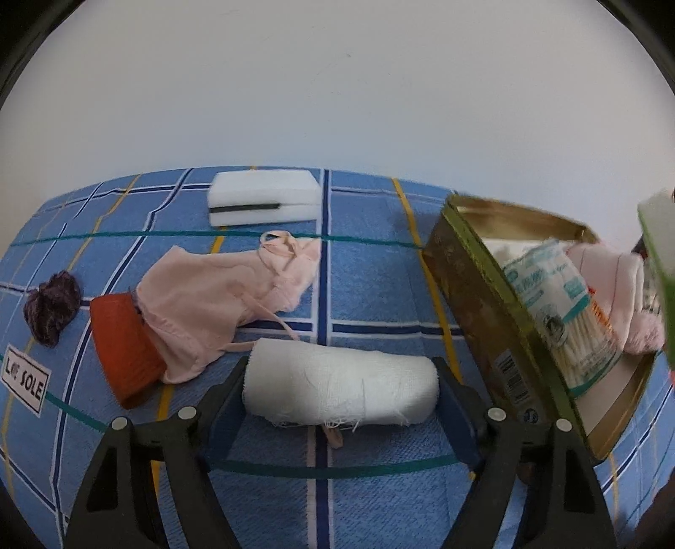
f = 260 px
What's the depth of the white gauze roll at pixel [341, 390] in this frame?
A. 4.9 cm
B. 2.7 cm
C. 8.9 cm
C.
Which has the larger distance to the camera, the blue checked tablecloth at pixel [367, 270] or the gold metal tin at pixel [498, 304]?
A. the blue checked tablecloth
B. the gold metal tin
A.
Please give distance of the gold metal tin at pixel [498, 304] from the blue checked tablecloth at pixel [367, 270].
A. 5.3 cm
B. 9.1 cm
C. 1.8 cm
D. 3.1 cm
B.
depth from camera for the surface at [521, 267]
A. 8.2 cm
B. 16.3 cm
B.
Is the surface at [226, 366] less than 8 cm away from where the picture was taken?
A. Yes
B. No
B.
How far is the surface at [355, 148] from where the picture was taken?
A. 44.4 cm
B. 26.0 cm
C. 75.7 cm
B.
